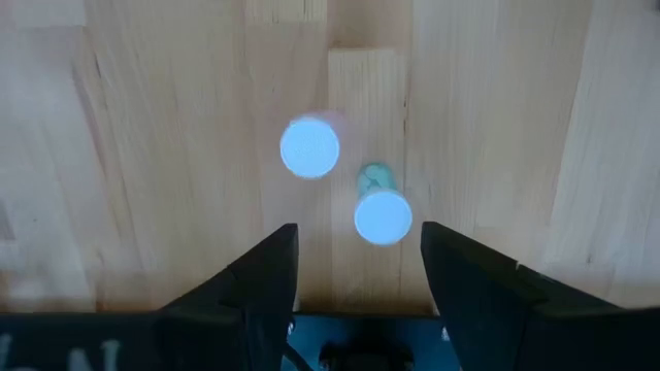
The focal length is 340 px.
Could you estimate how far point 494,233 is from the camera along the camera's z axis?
217 mm

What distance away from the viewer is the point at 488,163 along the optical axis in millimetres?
203

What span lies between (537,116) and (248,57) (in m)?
0.174

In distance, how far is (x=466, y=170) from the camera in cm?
20.6

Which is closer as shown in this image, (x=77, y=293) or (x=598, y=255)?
(x=598, y=255)

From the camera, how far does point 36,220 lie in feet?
0.791

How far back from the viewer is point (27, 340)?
0.112 feet

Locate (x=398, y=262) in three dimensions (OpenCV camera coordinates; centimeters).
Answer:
(4.8, 5.4, 22.9)

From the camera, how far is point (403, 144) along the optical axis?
0.669 feet

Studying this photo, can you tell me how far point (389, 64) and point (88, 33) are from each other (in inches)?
7.13

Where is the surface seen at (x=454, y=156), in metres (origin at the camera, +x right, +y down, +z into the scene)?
(0.077, -0.017, 0.204)

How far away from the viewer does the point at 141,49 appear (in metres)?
0.198

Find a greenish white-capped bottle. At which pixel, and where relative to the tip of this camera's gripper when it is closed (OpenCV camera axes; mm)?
(382, 210), offset (14, -6, 41)

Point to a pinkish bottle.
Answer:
[308,147]

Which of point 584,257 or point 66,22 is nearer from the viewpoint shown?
point 66,22

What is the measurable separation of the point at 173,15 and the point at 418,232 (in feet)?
0.657

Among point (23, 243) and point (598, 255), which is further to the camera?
point (23, 243)

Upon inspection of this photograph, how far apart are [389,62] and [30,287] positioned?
318mm

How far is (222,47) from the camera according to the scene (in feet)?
0.638
